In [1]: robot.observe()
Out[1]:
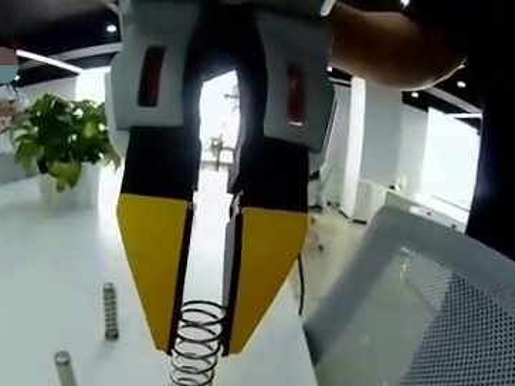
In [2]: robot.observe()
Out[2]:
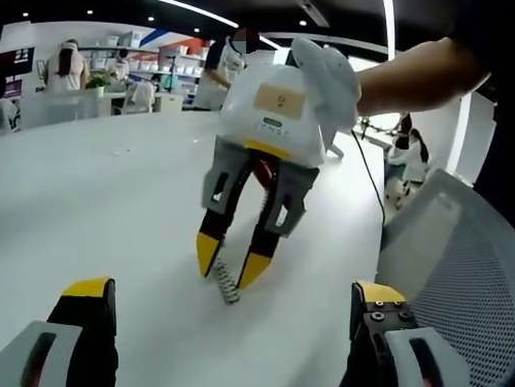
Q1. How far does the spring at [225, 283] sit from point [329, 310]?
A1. approx. 11.2 centimetres

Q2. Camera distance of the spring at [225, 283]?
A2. approx. 20.4 centimetres

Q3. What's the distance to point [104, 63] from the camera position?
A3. approx. 312.2 centimetres

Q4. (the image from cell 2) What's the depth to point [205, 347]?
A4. approx. 13.9 centimetres

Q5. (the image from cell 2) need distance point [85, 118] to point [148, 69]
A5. approx. 426.3 centimetres

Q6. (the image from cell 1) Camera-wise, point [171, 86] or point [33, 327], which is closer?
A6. point [171, 86]

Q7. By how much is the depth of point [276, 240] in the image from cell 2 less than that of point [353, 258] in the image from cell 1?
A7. 13.4 centimetres

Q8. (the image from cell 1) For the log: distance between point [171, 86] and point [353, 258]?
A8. approx. 28.2 centimetres

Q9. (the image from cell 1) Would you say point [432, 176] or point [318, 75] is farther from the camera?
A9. point [432, 176]

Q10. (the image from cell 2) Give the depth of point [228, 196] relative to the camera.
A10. approx. 18.0 centimetres

